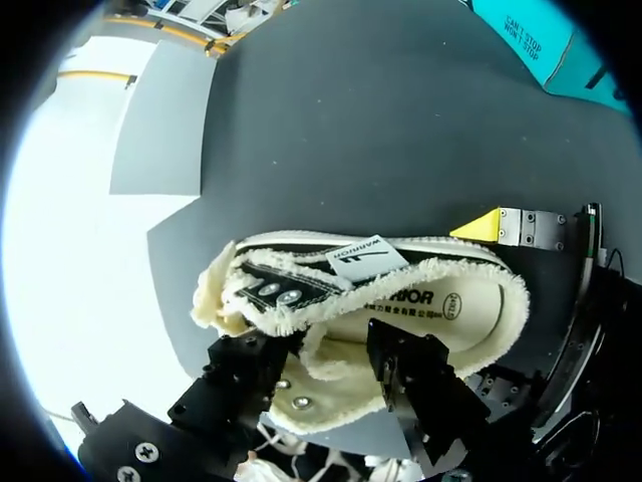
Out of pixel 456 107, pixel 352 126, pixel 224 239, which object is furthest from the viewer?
pixel 224 239

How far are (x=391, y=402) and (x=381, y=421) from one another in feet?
0.511

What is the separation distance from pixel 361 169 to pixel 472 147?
0.089 meters

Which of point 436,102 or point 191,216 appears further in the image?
point 191,216

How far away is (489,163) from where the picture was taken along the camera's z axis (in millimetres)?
109

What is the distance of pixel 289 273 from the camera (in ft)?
0.362

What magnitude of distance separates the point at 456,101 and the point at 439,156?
0.171 feet

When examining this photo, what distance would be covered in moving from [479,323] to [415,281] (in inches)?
2.52

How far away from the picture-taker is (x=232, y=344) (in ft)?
0.251

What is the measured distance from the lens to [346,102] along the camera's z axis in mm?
153

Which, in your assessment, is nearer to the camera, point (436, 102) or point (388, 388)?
point (388, 388)

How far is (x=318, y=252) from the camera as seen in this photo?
131mm

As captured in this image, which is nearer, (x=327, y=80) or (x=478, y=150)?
(x=478, y=150)

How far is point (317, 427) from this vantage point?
0.237 ft

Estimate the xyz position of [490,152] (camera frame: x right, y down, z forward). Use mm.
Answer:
(116, -68, 107)

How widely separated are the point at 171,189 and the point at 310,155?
0.643 ft

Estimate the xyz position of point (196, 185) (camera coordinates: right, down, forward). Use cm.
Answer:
(-18.8, -8.8, 25.3)

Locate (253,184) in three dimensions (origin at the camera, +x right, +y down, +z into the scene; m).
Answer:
(-0.078, -0.066, 0.207)

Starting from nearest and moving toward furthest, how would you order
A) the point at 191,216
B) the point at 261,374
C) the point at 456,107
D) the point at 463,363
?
the point at 261,374 → the point at 463,363 → the point at 456,107 → the point at 191,216

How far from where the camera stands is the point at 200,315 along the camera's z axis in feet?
0.382

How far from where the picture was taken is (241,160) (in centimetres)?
21.5

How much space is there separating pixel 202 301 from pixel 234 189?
147mm

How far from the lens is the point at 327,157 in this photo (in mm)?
166
